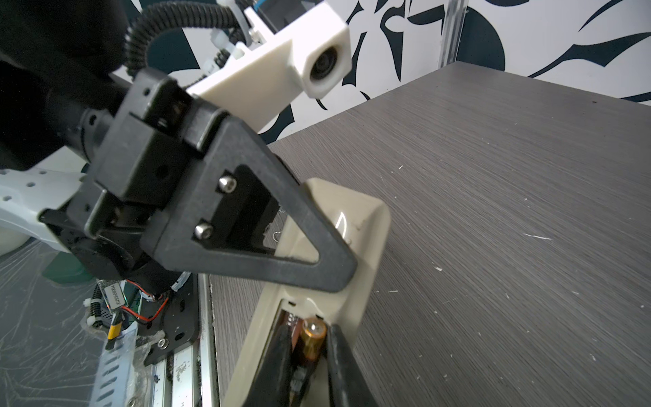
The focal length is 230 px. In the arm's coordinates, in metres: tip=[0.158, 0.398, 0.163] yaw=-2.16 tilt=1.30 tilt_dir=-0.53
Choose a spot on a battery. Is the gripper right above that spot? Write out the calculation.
Battery: at (312, 337)
Spot straight below the gripper: (308, 336)
Offset right in the image ≈ 0.002 m
Offset up in the image ≈ -0.001 m
Image right, in the arm's axes = (cos(yaw), sin(yaw)) = (cos(-2.16), sin(-2.16)) = (-0.556, -0.831)
Image up, in the arm's axes = (-sin(yaw), cos(yaw)) = (0.831, -0.556)
Move = offset right × image right + offset up × image up = 0.002 × (-0.556, -0.831) + (-0.001) × (0.831, -0.556) = (-0.002, -0.001) m
Goal = tip + move = (0.158, 0.398) + (-0.002, -0.001) = (0.156, 0.397) m
Length of the move = √((-0.002)² + (-0.001)²) = 0.002 m
Lined up (within 0.02 m)? 0.002 < 0.02, so yes
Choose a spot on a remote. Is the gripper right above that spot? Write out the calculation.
Remote: at (367, 225)
Spot straight below the gripper: (308, 336)
Offset right in the image ≈ 0.031 m
Offset up in the image ≈ 0.034 m
Image right, in the arm's axes = (cos(yaw), sin(yaw)) = (cos(-2.16), sin(-2.16)) = (-0.556, -0.831)
Image up, in the arm's axes = (-sin(yaw), cos(yaw)) = (0.831, -0.556)
Move = offset right × image right + offset up × image up = 0.031 × (-0.556, -0.831) + 0.034 × (0.831, -0.556) = (0.011, -0.045) m
Goal = tip + move = (0.158, 0.398) + (0.011, -0.045) = (0.169, 0.353) m
Length of the move = √(0.011² + (-0.045)²) = 0.046 m
Lined up (within 0.02 m)? 0.046 ≥ 0.02, so no
